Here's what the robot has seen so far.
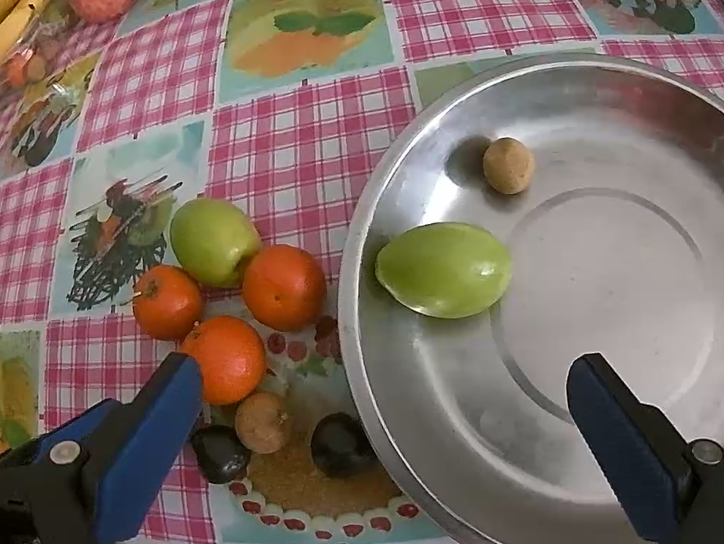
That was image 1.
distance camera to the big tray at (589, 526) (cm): 14
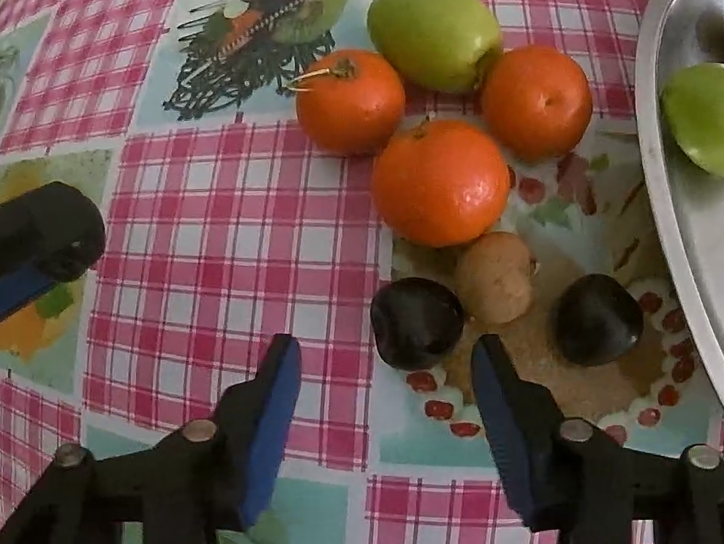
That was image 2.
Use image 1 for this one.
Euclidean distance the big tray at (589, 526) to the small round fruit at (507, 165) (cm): 16
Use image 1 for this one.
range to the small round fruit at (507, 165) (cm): 20
